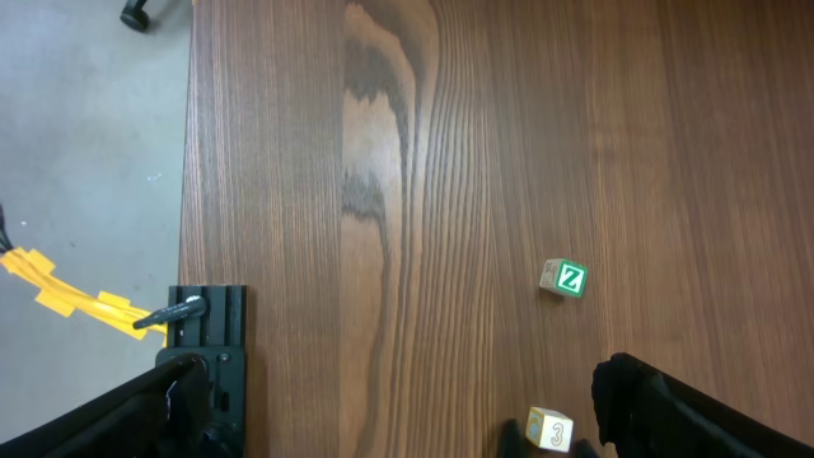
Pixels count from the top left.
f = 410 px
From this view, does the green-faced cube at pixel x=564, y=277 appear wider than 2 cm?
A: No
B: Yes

B: Yes

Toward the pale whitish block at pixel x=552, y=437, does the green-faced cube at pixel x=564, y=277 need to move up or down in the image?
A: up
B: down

B: down

